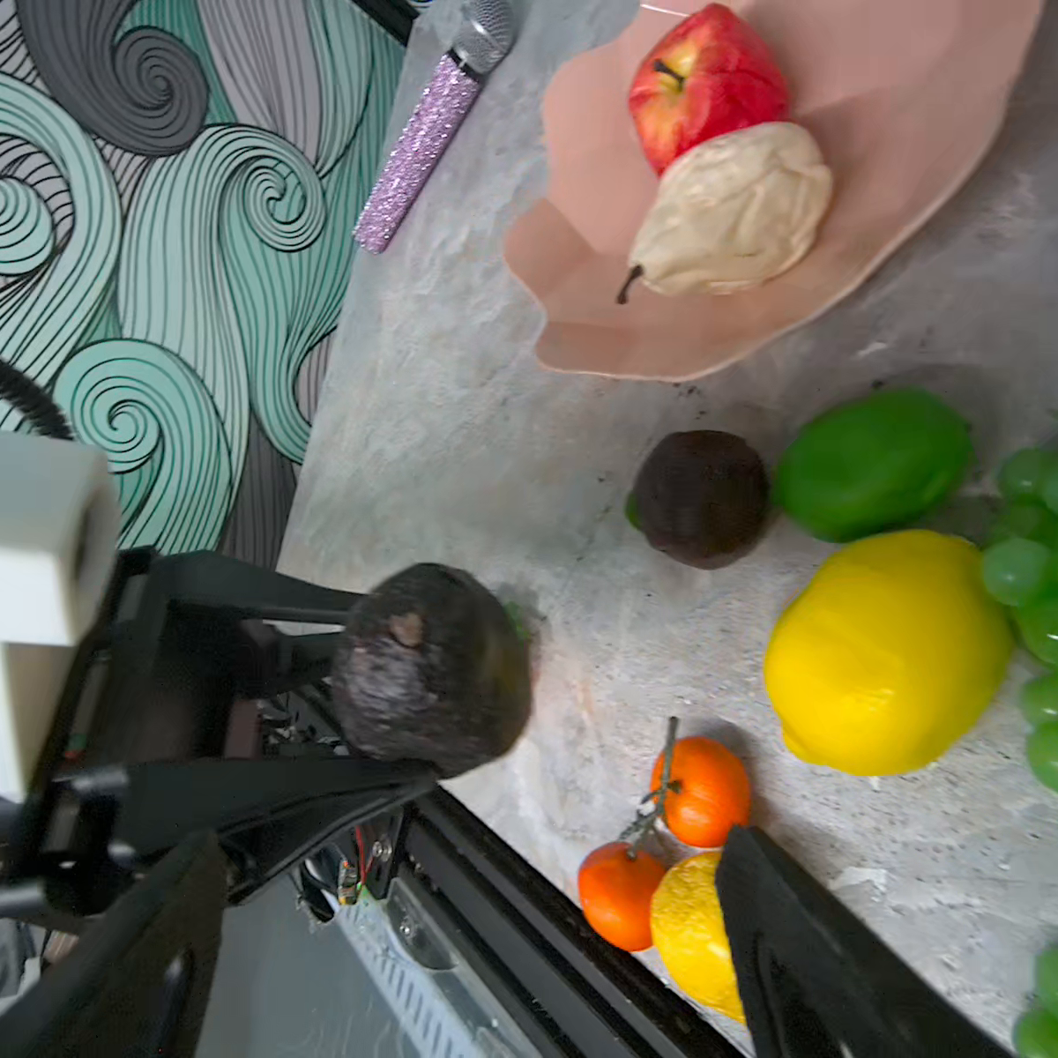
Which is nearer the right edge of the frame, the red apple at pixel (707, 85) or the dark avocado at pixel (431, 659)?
the red apple

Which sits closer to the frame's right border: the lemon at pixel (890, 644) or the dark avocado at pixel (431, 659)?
the lemon

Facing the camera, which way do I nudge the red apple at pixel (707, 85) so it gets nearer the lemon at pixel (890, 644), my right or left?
left

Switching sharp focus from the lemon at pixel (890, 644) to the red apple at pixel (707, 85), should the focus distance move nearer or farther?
farther

